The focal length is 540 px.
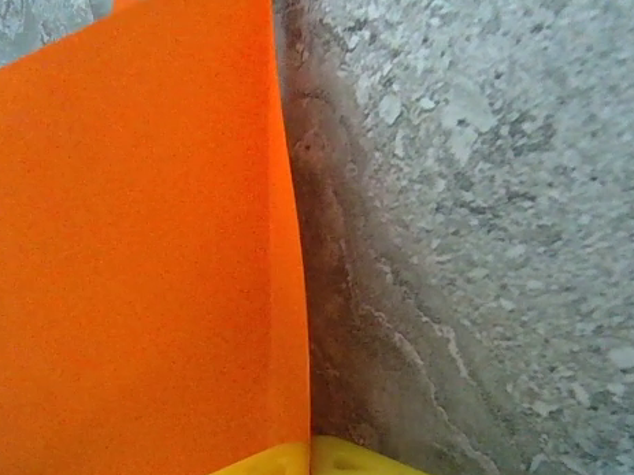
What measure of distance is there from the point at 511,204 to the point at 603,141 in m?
0.013

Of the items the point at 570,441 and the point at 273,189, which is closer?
the point at 570,441

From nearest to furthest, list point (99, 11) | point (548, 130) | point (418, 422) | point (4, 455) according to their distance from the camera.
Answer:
1. point (548, 130)
2. point (418, 422)
3. point (4, 455)
4. point (99, 11)

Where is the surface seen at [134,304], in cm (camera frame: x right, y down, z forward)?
(-3.5, 1.3, 10.2)

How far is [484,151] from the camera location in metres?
0.072

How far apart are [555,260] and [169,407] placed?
0.076m

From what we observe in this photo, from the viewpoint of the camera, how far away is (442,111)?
0.075 m

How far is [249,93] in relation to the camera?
91mm

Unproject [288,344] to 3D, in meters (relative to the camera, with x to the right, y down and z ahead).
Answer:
(-0.005, 0.019, 0.095)

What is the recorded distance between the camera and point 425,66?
0.249 feet

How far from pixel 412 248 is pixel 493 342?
18mm

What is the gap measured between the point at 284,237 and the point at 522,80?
44mm

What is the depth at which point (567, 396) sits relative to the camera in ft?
0.230

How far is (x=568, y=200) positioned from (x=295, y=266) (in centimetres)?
4.4

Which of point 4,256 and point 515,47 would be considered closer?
point 515,47

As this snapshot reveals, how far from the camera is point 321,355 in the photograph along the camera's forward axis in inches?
3.97

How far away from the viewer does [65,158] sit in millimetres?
100

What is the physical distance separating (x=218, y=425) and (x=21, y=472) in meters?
0.049

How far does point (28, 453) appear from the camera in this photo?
112 millimetres

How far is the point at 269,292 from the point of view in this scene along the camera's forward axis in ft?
0.312

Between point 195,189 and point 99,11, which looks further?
point 99,11

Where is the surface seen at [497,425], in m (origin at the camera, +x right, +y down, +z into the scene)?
(0.027, 0.028, 0.078)

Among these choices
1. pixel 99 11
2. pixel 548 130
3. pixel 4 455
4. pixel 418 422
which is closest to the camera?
pixel 548 130
